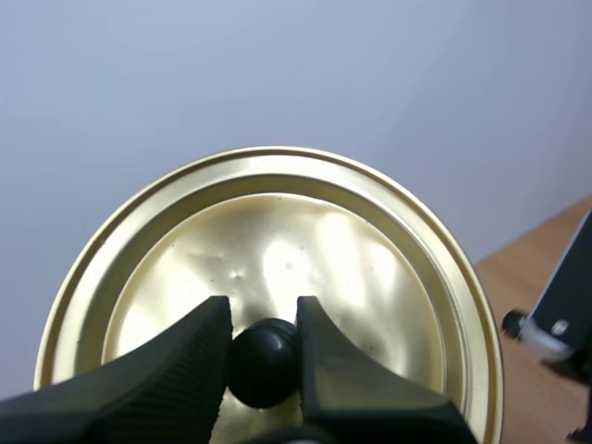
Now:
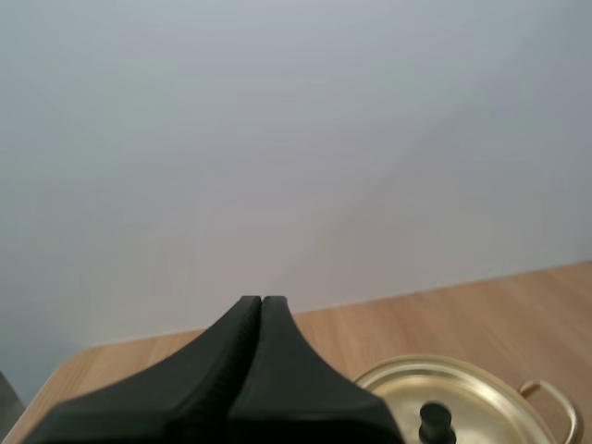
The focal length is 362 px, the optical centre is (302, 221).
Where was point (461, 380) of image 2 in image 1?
out of view
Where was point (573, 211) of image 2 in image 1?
[506, 204]
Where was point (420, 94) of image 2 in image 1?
[344, 151]
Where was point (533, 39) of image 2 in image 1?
[445, 61]
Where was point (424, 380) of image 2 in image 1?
out of view
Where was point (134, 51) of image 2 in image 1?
out of view
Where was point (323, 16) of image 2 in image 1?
[211, 102]
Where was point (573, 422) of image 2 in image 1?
out of view
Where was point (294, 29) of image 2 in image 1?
[179, 127]
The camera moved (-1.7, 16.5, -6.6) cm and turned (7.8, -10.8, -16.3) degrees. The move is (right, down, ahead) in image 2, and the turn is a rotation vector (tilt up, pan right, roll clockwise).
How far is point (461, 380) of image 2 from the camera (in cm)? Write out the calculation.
Same point in image 1: out of view, so can't triangulate
Estimated depth ≈ 32.9 cm
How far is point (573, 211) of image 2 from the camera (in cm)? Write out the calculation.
Same point in image 1: (506, 204)
Lens distortion: small
Corrected for the turn = (506, 204) rotated by (-7.8, 10.8, 16.3) degrees = (600, 332)
Disparity in y = 332 - 211 = 121 px
Pixels from centre = 332 - 221 = 111 px
Depth = (focal length × move down - pixels from centre × move ahead) / disparity = (362 × 16.5 - 111 × (-6.6)) / 121 = (5973 - (-732.6)) / 121 = 6705.6 / 121 = 55.4 cm
